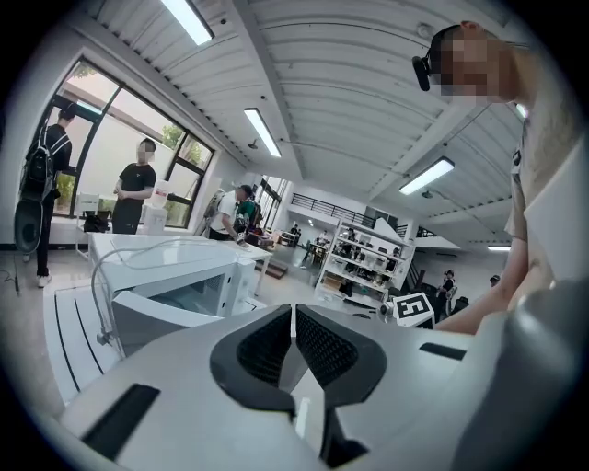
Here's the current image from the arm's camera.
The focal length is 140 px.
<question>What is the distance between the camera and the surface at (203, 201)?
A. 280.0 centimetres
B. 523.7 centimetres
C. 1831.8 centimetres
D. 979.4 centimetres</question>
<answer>A</answer>
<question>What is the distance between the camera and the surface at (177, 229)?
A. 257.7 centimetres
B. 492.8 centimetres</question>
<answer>A</answer>
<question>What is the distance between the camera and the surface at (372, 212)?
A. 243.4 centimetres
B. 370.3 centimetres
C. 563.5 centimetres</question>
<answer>B</answer>
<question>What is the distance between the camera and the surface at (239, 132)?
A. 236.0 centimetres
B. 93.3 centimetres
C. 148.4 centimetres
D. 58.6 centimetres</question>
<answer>A</answer>
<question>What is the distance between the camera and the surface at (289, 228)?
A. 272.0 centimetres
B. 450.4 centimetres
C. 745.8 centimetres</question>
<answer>B</answer>
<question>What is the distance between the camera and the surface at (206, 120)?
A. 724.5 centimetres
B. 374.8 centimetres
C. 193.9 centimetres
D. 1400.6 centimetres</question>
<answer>C</answer>
